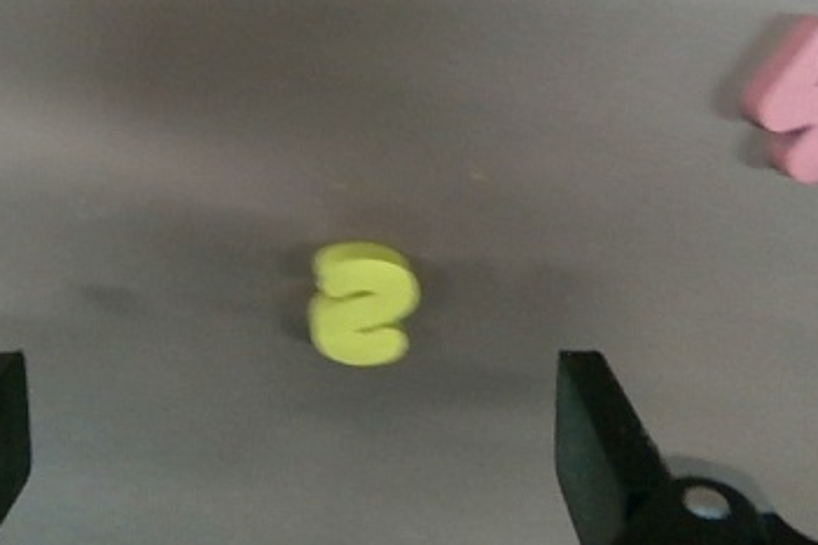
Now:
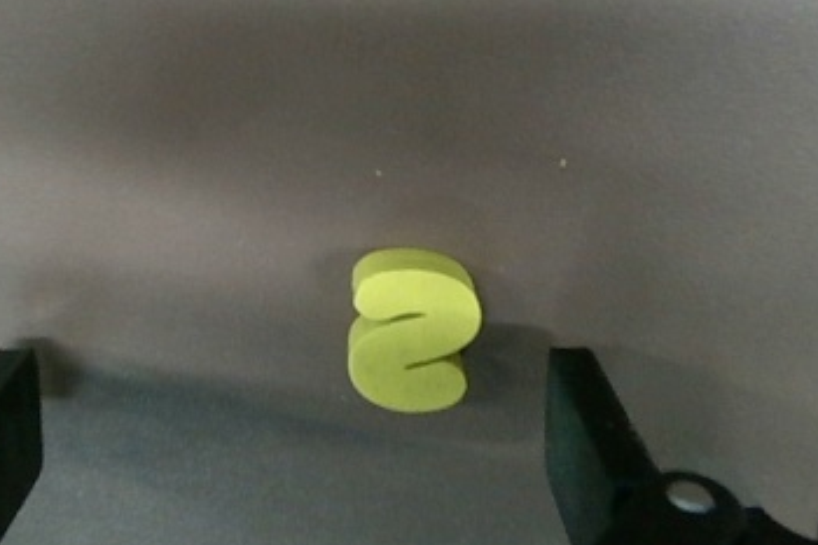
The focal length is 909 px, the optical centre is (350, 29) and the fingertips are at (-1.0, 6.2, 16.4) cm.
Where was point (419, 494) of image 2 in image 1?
[365, 427]
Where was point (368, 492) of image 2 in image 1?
[324, 426]
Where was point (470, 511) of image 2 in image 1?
[405, 438]
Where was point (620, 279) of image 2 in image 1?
[520, 264]
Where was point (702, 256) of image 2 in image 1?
[578, 245]
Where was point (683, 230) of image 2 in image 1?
[565, 224]
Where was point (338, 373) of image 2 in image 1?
[303, 338]
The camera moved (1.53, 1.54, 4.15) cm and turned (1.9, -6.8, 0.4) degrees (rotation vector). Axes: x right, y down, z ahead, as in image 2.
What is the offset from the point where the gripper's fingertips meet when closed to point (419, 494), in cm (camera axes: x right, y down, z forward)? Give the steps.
Match in image 1: (365, 427)
Lens distortion: small
With the camera's turn undone = (365, 427) rotated by (-1.9, 6.8, -0.4) degrees = (478, 467)
Shift in x = 478 - 419 = 59 px
Pixels from centre = 478 - 350 = 128 px
Depth = (focal length * move right - pixels from centre * move ahead) / shift = (909 * 1.53 - 128 * 4.15) / 59 = (1390.77 - 531.2) / 59 = 859.57 / 59 = 14.6 cm
Right of the camera = (x - centre x) * depth / focal length = (419 - 350) * 14.6 / 909 = 1.1 cm
Down from the camera = (y - centre y) * depth / focal length = (494 - 29) * 14.6 / 909 = 7.5 cm
Offset = (right, down, depth) - fingertips = (1.1, 7.5, 14.6) - (-1.0, 6.2, 16.4) = (2.1, 1.3, -1.8) cm
Between the fingers? maybe
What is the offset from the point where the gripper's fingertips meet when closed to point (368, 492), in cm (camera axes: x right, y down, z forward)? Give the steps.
Match in image 1: (324, 426)
Lens distortion: small
With the camera's turn undone = (324, 426) rotated by (-1.9, 6.8, -0.4) degrees = (435, 464)
Shift in x = 435 - 368 = 67 px
Pixels from centre = 435 - 350 = 85 px
Depth = (focal length * move right - pixels from centre * move ahead) / shift = (909 * 1.53 - 85 * 4.15) / 67 = (1390.77 - 352.75) / 67 = 1038.02 / 67 = 15.5 cm
Right of the camera = (x - centre x) * depth / focal length = (368 - 350) * 15.5 / 909 = 0.3 cm
Down from the camera = (y - centre y) * depth / focal length = (492 - 29) * 15.5 / 909 = 7.9 cm
Offset = (right, down, depth) - fingertips = (0.3, 7.9, 15.5) - (-1.0, 6.2, 16.4) = (1.3, 1.7, -0.9) cm
Between the fingers? maybe
